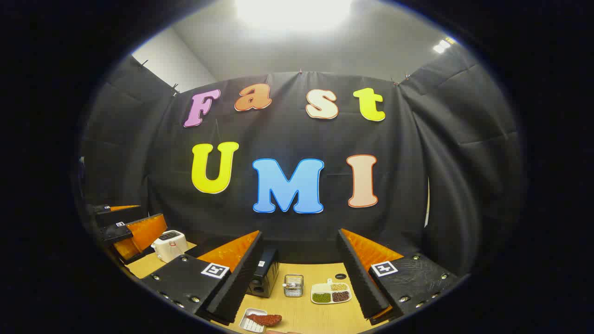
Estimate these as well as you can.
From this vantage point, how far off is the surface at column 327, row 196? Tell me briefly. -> Approximately 26.9 inches.
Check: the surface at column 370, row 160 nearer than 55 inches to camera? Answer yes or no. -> yes
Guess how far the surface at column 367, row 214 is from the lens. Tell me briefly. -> The surface at column 367, row 214 sits about 26.0 inches away.
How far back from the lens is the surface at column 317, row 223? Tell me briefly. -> About 26.2 inches from the camera.
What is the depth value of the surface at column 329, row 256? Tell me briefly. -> The camera is 24.9 inches from the surface at column 329, row 256.
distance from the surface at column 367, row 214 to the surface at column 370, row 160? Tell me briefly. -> Roughly 12.2 inches.
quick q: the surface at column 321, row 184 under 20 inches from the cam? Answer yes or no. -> no
